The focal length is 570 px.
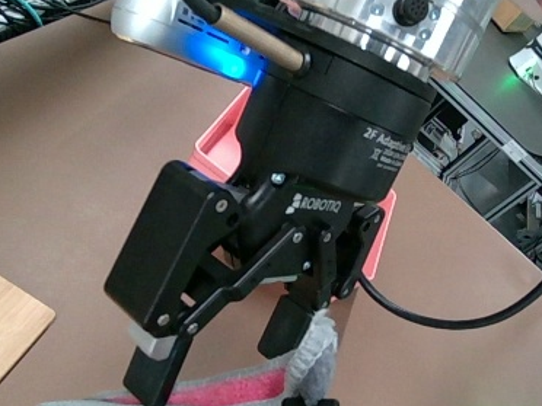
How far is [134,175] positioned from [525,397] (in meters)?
0.868

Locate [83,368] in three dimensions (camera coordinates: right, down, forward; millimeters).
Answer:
(-206, 185, 652)

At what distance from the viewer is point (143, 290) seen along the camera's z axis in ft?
0.838

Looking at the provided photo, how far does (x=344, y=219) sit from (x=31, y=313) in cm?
48.8

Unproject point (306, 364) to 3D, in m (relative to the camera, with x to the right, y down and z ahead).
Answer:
(0.011, 0.050, 0.174)

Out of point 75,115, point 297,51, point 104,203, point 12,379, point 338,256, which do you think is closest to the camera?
point 297,51

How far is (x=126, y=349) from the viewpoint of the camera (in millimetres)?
692

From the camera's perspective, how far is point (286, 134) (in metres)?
0.264

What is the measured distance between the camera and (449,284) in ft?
3.868

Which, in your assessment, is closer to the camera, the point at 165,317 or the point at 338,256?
the point at 165,317

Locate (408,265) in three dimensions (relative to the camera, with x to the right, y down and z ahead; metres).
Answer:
(0.283, 0.129, 1.134)

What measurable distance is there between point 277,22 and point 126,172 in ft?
2.099

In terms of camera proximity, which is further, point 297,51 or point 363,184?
point 363,184

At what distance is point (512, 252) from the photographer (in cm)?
144.5

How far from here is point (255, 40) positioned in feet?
0.745

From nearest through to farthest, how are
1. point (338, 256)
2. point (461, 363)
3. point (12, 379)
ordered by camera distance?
1. point (338, 256)
2. point (12, 379)
3. point (461, 363)

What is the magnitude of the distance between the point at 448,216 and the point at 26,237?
971 mm

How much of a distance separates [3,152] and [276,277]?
60.7cm

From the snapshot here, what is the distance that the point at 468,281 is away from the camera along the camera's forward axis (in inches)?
48.30

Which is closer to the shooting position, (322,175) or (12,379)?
(322,175)

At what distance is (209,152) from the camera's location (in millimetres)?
949

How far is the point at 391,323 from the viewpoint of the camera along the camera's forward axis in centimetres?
99.2

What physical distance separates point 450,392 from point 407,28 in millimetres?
884
